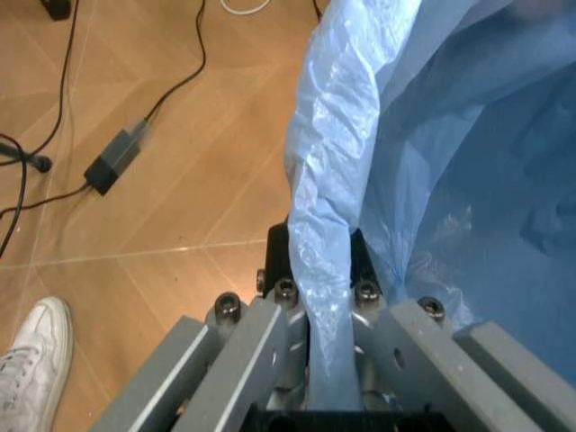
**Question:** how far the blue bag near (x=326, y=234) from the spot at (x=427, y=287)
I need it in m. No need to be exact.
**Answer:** Somewhere around 0.16 m.

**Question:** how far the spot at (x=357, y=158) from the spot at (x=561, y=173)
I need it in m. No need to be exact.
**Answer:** Somewhere around 0.17 m.

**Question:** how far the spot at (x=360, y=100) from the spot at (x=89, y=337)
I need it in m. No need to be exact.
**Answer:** Somewhere around 0.69 m.

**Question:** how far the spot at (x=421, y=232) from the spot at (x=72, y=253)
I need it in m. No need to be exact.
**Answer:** Somewhere around 0.73 m.

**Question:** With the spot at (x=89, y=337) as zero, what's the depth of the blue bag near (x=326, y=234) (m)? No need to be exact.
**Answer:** Just about -0.50 m.

